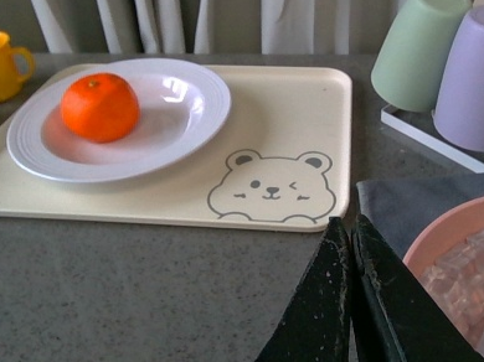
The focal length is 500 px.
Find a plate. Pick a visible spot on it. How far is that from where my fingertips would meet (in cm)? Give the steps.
Where the fingertips would meet: at (347, 230), depth ≈ 10.0 cm
Plate: at (183, 98), depth ≈ 55.8 cm
Forward = object depth - fingertip depth = 55.8 - 10.0 = 45.8 cm
Right of the fingertips ≈ -15.0 cm
Down from the fingertips ≈ -4.6 cm
Distance = √(forward² + right² + down²) = √(45.8² + (-15.0)² + (-4.6)²) = 48.4 cm
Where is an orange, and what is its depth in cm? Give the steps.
Location: (101, 110)
Edges: (64, 120), (135, 96)
Span in pixels = √((135 - 64)² + (120 - 96)²) = 75 px
Physical span ≈ 7.2 cm
Distance = focal length · physical span / span in pixels = 500 · 7.2 / 75 = 48.0 cm
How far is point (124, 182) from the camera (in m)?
0.467
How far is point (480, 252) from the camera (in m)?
0.289
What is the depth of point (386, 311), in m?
0.072
